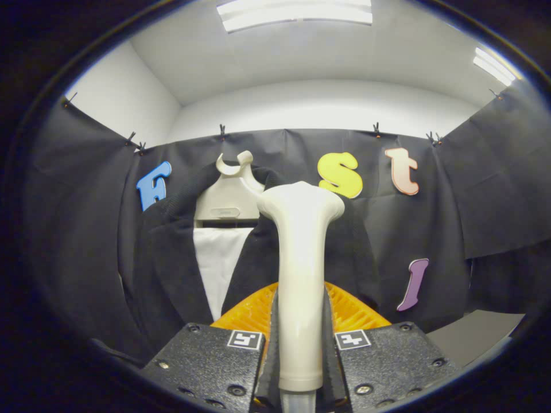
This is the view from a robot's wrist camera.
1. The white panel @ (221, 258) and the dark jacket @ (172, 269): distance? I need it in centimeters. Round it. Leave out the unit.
8
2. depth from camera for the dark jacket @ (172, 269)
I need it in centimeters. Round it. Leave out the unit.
21
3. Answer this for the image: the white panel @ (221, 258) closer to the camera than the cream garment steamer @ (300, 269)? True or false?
False
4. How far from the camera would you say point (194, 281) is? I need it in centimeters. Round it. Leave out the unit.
21
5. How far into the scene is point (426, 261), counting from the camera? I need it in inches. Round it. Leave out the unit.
24
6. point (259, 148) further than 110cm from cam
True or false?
False
